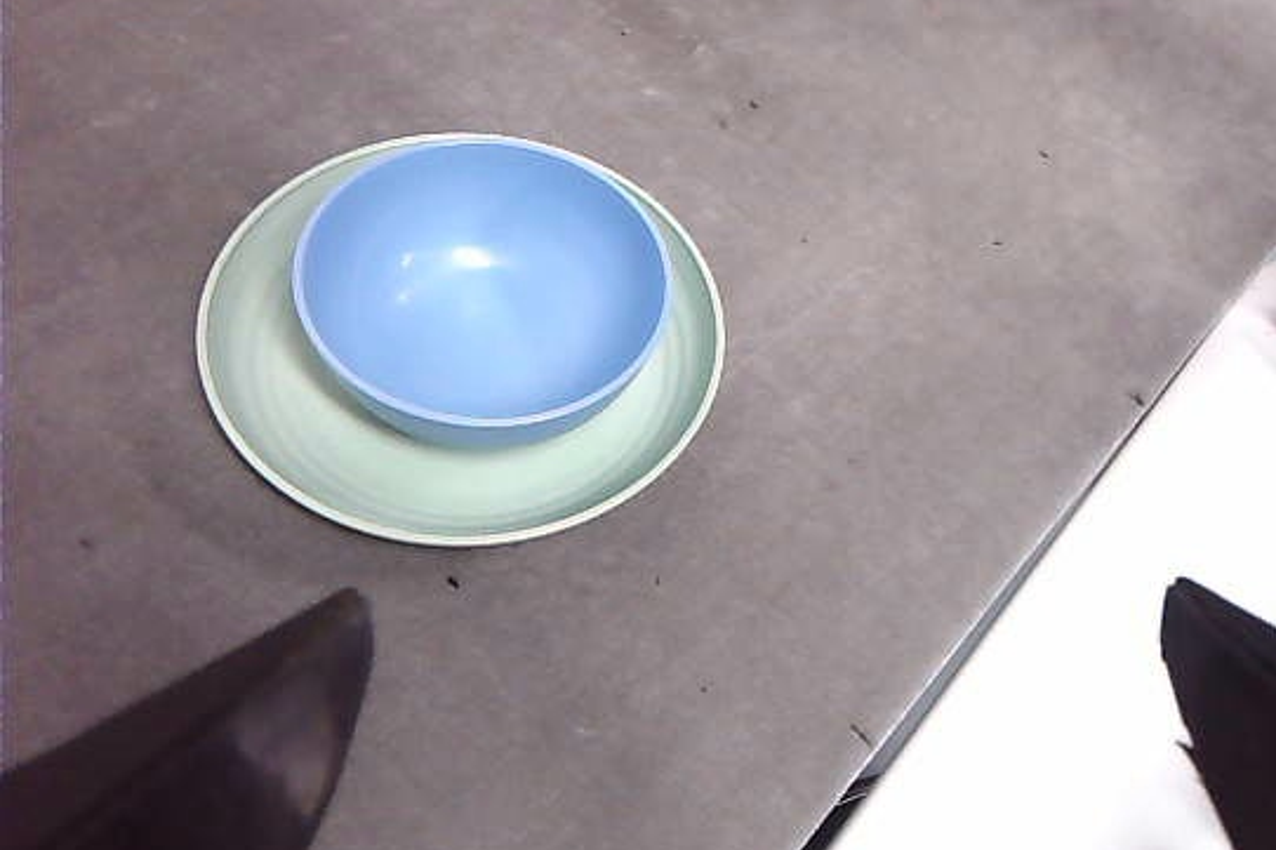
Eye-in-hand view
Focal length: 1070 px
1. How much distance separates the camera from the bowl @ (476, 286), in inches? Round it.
18 in.
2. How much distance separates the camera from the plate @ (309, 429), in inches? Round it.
16 in.
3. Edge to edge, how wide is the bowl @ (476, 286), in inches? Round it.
6 in.
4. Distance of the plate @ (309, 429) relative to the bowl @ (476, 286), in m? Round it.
0.09 m.
